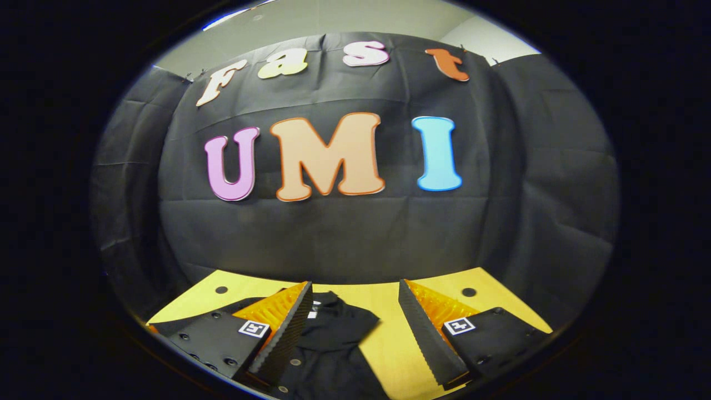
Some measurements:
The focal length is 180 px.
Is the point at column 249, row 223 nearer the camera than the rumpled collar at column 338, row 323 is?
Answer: no
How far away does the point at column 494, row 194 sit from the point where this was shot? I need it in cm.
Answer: approx. 53.3cm
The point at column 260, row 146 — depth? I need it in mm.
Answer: approx. 531mm
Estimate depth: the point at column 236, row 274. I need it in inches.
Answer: approx. 23.0in
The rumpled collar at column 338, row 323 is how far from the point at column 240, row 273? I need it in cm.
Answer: approx. 50.7cm
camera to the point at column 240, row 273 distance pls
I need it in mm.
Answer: approx. 616mm
